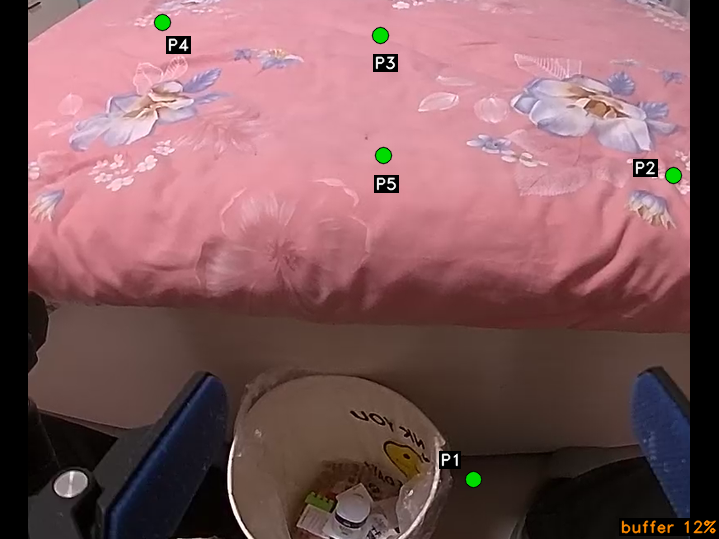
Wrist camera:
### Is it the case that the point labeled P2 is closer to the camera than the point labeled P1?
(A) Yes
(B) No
A

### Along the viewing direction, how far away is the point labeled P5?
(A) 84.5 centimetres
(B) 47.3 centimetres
B

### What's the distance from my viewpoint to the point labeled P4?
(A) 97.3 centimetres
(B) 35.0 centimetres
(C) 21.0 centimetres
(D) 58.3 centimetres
A

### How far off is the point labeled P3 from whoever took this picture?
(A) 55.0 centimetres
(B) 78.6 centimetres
B

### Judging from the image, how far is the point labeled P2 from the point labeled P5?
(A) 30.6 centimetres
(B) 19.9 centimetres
A

